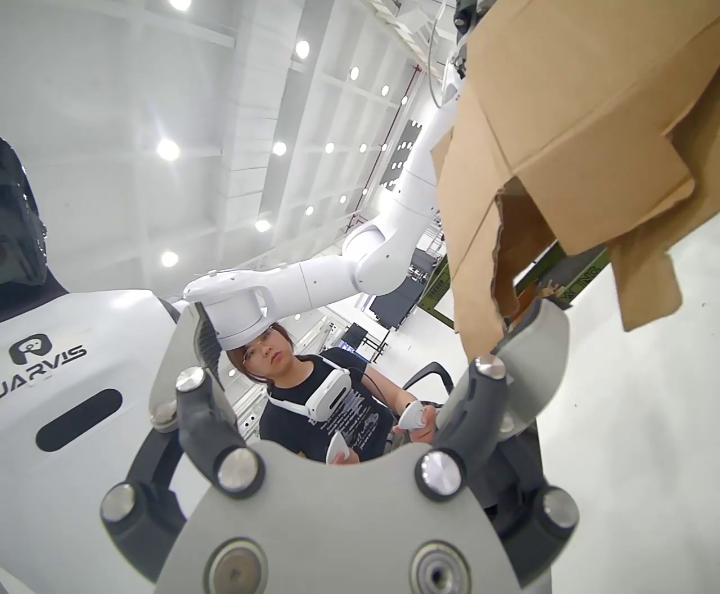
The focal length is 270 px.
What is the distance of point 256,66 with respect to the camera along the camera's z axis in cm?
371.9

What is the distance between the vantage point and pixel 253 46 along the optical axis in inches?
138.84

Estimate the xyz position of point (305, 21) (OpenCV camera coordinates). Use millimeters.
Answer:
(-727, -4068, 3919)

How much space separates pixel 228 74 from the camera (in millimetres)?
3610

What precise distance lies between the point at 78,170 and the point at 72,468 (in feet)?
14.015

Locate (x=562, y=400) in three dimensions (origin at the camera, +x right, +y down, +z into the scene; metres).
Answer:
(0.286, 0.159, 0.344)

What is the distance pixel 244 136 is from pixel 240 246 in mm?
1928

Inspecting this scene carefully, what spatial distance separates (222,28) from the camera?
3225 millimetres

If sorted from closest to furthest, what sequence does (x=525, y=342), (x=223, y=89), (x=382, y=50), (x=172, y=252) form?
(x=525, y=342), (x=223, y=89), (x=172, y=252), (x=382, y=50)

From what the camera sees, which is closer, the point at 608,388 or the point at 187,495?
the point at 187,495

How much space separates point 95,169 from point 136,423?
430.0 centimetres

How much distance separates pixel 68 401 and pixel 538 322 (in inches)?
13.57

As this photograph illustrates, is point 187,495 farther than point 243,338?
No

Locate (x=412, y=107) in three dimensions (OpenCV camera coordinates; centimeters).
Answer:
(139.7, -416.0, 618.9)

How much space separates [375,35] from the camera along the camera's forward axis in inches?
183.53

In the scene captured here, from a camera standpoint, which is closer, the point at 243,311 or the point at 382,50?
the point at 243,311

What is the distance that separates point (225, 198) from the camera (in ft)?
14.581

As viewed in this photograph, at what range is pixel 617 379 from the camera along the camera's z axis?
0.279m

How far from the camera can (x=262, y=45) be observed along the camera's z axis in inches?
142.14

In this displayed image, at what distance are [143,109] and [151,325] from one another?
4.274 m

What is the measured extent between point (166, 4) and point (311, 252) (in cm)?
471.8

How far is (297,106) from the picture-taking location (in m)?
4.447

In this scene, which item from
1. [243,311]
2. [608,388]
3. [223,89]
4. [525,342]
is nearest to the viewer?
[525,342]
